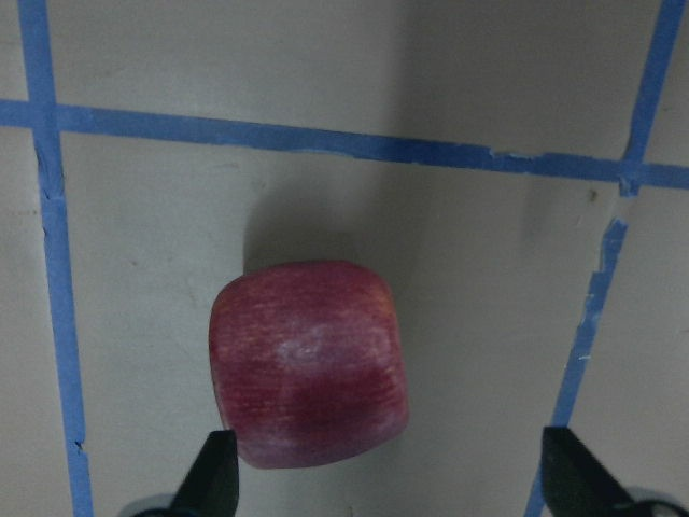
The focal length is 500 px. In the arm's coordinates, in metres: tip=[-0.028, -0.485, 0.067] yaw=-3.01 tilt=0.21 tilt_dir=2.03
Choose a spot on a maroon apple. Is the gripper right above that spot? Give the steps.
Maroon apple: pixel (307, 368)
Where the gripper would land: (382, 421)
Error right in the picture ≈ -0.024 m
Error up in the picture ≈ 0.021 m
Picture right, in the arm's axes = (cos(yaw), sin(yaw)) = (cos(-3.01), sin(-3.01)) = (-0.991, -0.131)
Picture up, in the arm's axes = (-sin(yaw), cos(yaw)) = (0.131, -0.991)
Move = error right * picture right + error up * picture up = -0.024 * (-0.991, -0.131) + 0.021 * (0.131, -0.991) = (0.027, -0.018) m
Target = tip + move = (-0.028, -0.485) + (0.027, -0.018) = (-0.001, -0.503) m
Distance to move = sqrt(0.027^2 + (-0.018)^2) = 0.032 m
Lined up (within 0.02 m)? 0.032 >= 0.02, so no
